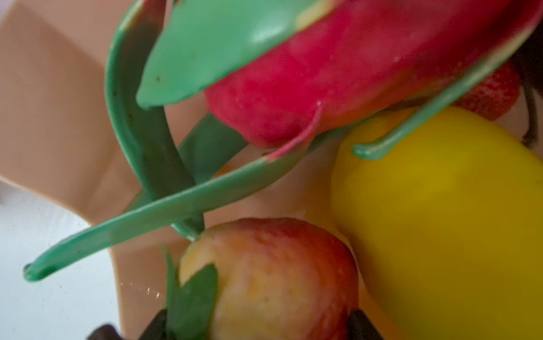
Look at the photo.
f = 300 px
**So how far away from us is pixel (514,36) in this picture in inches? Number only.**
2.6

**the depth at pixel (149,291) in inches? Number only.**
4.4

**does pixel (30,233) sit further than 10 inches away from the lens
(Y/N)**
N.

